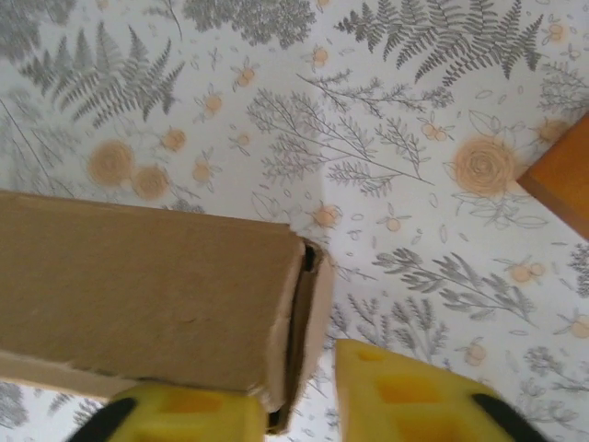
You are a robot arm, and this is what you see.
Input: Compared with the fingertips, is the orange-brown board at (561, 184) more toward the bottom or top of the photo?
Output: top
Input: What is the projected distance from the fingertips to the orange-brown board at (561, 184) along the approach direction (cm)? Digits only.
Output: 14.8
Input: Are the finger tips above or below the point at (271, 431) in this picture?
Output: above
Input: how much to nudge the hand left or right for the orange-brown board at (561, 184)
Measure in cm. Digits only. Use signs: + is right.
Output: 17.2
